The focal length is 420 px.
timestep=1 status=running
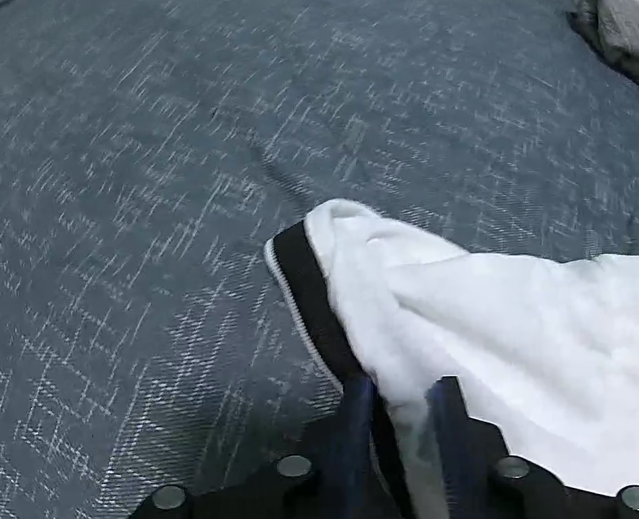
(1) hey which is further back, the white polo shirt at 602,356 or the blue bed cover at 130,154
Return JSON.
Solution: {"result": "blue bed cover"}
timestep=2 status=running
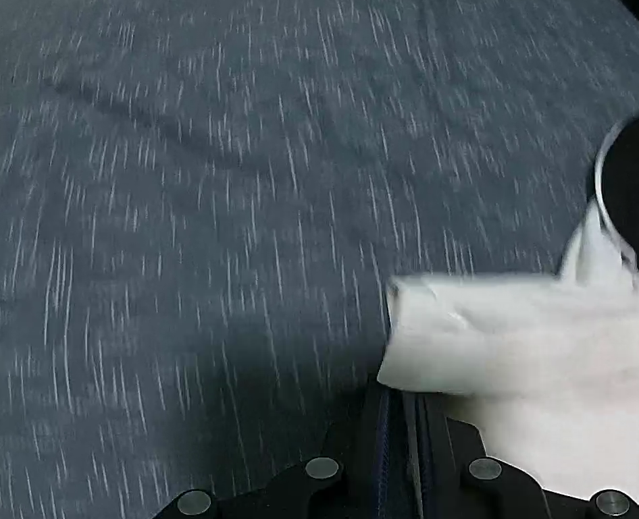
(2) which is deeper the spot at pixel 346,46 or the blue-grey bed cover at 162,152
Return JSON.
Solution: {"result": "spot at pixel 346,46"}
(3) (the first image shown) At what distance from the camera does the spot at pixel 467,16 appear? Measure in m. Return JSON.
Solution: {"result_m": 0.295}
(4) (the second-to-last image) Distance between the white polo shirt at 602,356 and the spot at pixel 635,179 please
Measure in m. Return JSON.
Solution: {"result_m": 0.170}
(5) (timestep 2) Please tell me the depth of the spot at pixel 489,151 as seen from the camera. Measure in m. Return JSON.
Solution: {"result_m": 0.161}
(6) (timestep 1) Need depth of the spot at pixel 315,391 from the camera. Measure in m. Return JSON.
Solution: {"result_m": 0.140}
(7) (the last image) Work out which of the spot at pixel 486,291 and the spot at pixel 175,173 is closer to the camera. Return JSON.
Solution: {"result": "spot at pixel 486,291"}
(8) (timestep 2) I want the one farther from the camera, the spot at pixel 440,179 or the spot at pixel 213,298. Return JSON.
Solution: {"result": "spot at pixel 440,179"}
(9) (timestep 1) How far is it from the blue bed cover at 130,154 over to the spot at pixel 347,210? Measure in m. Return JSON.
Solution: {"result_m": 0.107}
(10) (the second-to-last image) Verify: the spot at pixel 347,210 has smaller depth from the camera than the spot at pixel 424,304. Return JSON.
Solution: {"result": false}
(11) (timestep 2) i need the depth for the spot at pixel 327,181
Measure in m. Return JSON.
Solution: {"result_m": 0.147}
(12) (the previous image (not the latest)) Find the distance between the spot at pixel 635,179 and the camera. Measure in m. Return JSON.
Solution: {"result_m": 0.230}
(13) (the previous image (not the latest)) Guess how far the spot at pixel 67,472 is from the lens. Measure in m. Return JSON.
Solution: {"result_m": 0.112}
